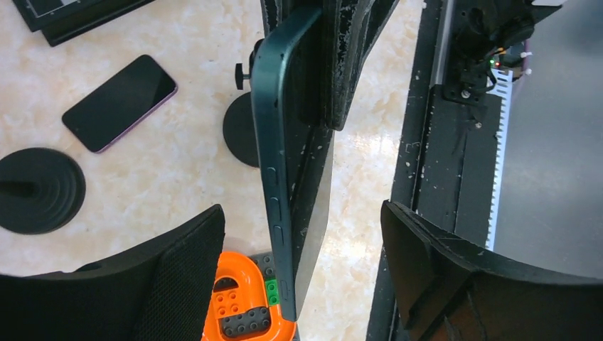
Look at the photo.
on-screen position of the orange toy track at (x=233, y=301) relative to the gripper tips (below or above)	below
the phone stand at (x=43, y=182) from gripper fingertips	0.410 metres
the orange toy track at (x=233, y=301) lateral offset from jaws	0.091 metres left
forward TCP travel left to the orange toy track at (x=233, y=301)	0.040 metres
